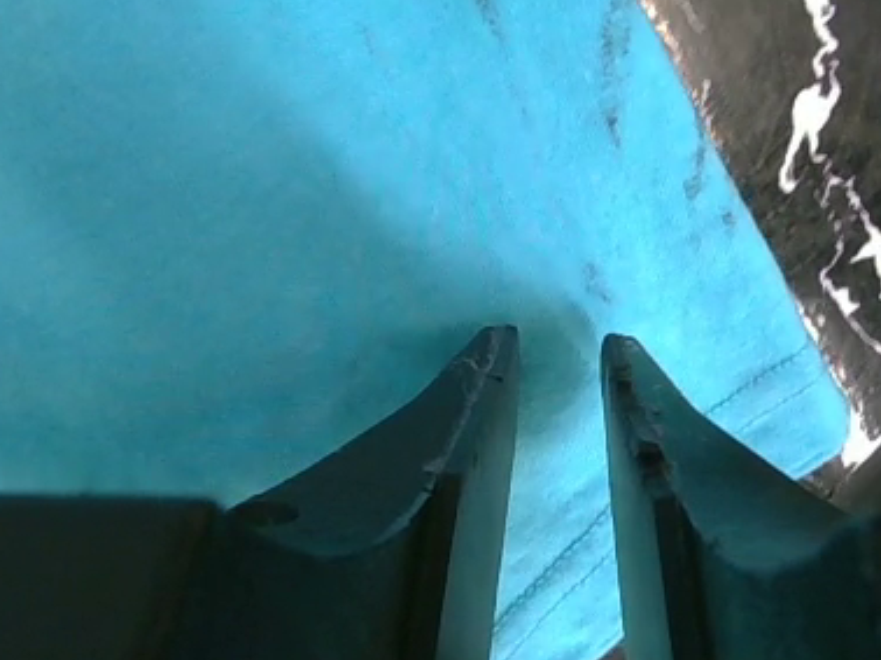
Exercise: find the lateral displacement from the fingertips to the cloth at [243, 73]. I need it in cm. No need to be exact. 4 cm left
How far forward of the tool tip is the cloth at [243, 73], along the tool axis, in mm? about 13 mm
